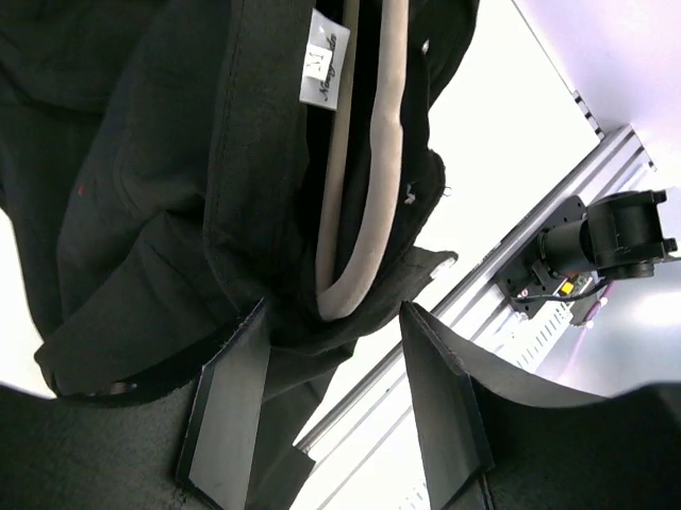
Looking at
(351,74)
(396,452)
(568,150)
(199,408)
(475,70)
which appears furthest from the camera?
(568,150)

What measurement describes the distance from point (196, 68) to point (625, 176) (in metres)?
0.676

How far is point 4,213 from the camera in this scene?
31.2cm

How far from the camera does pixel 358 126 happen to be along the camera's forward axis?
0.149 m

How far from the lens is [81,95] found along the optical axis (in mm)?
295

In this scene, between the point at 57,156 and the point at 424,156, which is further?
the point at 57,156

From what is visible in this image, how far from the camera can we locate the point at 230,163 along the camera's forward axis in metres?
0.134

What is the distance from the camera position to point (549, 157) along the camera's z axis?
57.9cm

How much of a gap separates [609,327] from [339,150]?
567 mm

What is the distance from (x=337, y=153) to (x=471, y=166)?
40.8cm

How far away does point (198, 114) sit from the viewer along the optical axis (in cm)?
17.5

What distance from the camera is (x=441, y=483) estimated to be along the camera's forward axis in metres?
0.096

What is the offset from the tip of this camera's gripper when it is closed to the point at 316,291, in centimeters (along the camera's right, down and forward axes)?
(-0.7, -0.7, 0.1)

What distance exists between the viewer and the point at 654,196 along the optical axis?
0.392 meters

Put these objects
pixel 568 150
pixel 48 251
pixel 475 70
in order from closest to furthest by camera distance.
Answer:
pixel 48 251
pixel 475 70
pixel 568 150

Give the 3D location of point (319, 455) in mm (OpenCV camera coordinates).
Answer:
(-20, 178, 374)

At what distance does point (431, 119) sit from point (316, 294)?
1.362 feet

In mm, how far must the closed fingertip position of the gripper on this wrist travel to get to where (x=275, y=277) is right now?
26

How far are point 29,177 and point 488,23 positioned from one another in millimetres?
590

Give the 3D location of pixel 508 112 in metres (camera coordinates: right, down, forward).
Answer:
(0.227, -0.201, 0.563)

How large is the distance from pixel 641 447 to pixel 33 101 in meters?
0.402

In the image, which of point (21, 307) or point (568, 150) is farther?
point (568, 150)

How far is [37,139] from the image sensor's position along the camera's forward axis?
12.28 inches

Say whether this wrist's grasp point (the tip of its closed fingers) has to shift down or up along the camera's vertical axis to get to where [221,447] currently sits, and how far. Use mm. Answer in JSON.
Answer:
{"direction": "down", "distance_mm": 21}

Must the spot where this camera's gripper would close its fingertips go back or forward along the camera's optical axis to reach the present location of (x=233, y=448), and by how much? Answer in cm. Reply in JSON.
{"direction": "back", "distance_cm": 5.1}

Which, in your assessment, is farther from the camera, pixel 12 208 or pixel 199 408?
pixel 12 208

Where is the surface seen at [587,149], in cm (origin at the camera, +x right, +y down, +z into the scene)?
(36.9, -16.5, 61.7)
